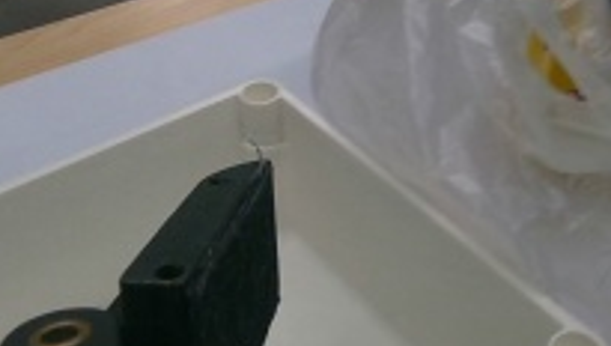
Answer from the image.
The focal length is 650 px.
point (177, 269) z-depth: 7.5 centimetres.
point (320, 156) z-depth: 27.8 centimetres.
point (195, 180) z-depth: 29.7 centimetres.
